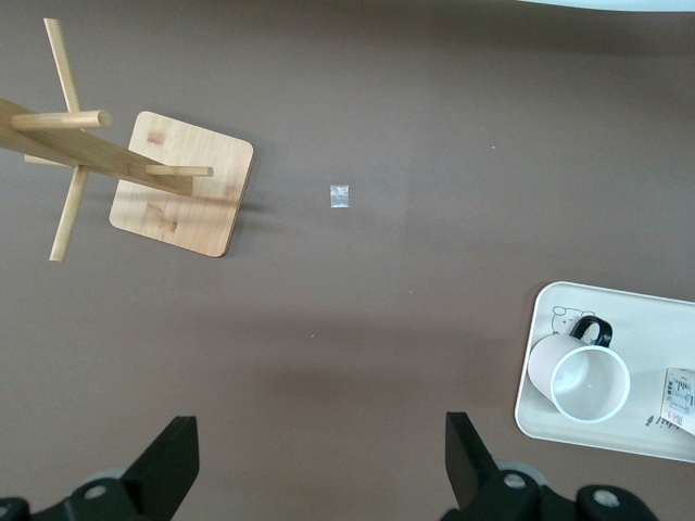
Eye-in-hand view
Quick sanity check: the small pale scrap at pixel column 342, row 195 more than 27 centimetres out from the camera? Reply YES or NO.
YES.
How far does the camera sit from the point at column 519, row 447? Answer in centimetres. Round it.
59 centimetres.
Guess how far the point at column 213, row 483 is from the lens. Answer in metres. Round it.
0.59 metres.
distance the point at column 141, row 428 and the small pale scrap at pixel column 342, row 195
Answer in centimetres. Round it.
43 centimetres.
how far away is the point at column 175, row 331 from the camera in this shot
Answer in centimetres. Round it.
58 centimetres.
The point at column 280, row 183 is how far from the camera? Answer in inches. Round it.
22 inches.
